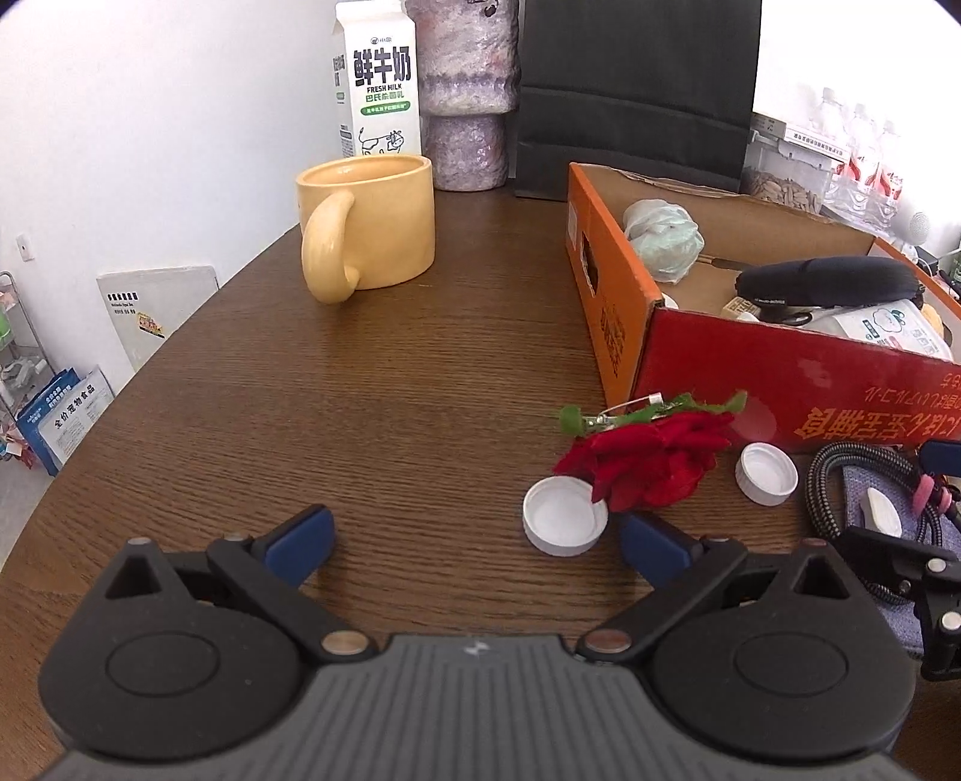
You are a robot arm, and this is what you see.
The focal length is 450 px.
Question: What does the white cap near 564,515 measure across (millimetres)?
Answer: Somewhere near 30 mm.

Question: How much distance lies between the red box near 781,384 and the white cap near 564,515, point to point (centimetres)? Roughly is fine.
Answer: About 10 cm apart.

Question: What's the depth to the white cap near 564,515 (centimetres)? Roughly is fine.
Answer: I'd say 15 cm.

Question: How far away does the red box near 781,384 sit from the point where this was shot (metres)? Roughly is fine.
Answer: 0.15 m or so.

